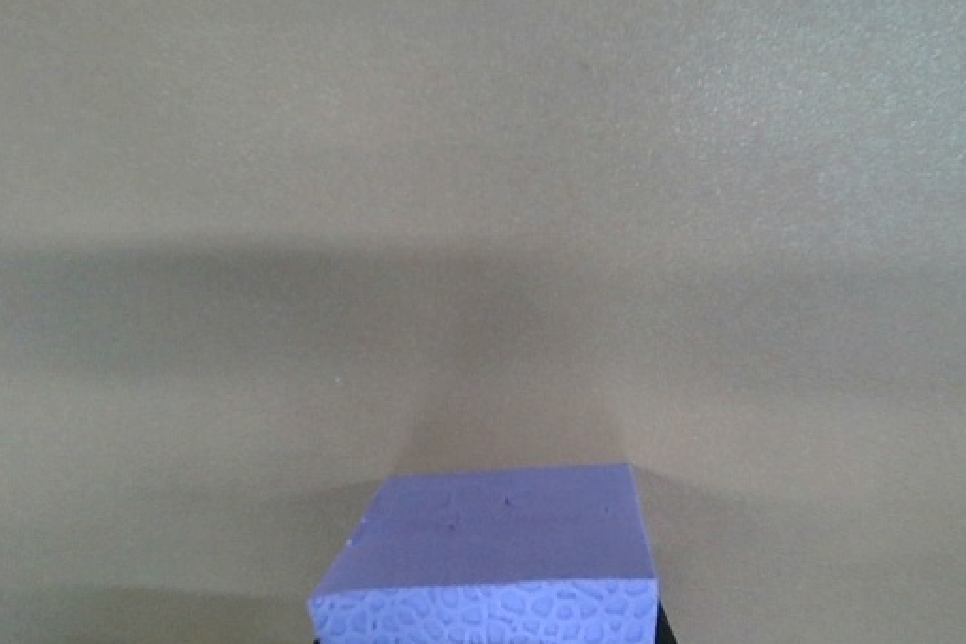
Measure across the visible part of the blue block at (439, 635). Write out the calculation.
Physical size ≈ 5.8 cm
Opposite edges: (319, 637), (654, 632)
Size in the image = √((654 - 319)² + (637 - 632)²) = 335 px
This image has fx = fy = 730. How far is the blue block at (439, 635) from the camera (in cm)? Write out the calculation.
Depth = focal length × physical size / size in the image = 730 × 5.8 / 335 = 12.6 cm
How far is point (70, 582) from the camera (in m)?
0.188
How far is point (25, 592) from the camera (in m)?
0.188
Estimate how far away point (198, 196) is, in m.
0.165
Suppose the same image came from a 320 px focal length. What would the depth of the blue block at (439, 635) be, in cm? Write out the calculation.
Depth = focal length × physical size / size in the image = 320 × 5.8 / 335 = 5.5 cm
